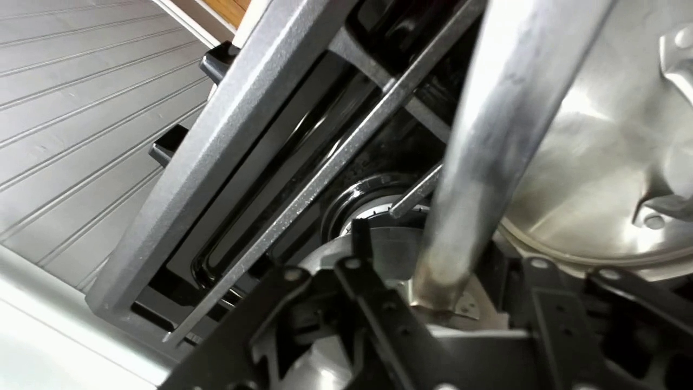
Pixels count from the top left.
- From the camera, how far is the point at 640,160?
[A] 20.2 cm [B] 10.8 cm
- [A] 20.2 cm
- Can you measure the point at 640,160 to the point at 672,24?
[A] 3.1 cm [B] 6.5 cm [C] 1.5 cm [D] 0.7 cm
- [B] 6.5 cm
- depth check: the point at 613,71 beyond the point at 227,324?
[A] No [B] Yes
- [B] Yes
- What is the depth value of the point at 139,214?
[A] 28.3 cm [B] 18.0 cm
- [A] 28.3 cm
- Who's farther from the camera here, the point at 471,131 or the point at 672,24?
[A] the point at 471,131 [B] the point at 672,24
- [B] the point at 672,24
